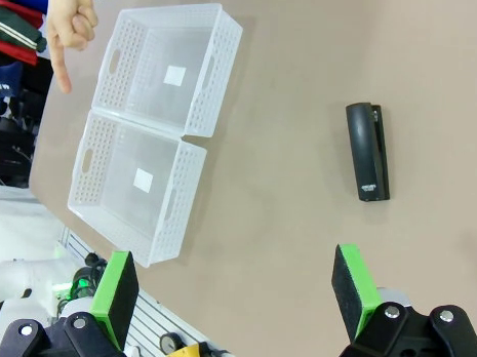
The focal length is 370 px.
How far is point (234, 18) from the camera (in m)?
0.62
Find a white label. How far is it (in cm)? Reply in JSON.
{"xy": [174, 74], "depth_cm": 69.0}
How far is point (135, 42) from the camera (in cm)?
75.4
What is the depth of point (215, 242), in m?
0.57
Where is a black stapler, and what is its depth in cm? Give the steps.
Location: (364, 115)
Endpoints: (362, 102), (373, 200)
Span in pixels = √((373 - 362)² + (200 - 102)²) = 99 px
Real span ≈ 11.4 cm
Distance from the camera = focal length × real span / span in pixels = 370 × 11.4 / 99 = 42.6 cm
